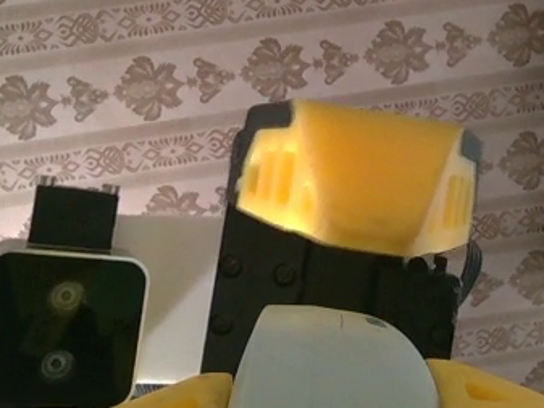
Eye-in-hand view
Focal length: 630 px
Please tell me the depth of pixel x=247, y=323 as seen from the camera. (in centimeters) Format: JSON
Answer:
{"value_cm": 17.9}
So how far is pixel x=113, y=228 from pixel x=536, y=315, in centimeters? Format: JSON
Answer:
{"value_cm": 67.5}
Order pixel x=39, y=392 and pixel x=431, y=18 by distance to the camera: which is closest? Format: JSON
Answer:
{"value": "pixel x=39, y=392"}
Which is at less depth: pixel x=150, y=263 or pixel x=536, y=315? Format: JSON
Answer:
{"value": "pixel x=150, y=263"}
How much greater is the camera distance to pixel x=55, y=23 than to pixel x=113, y=228, in centimeters? Format: JSON
Answer:
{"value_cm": 47.7}
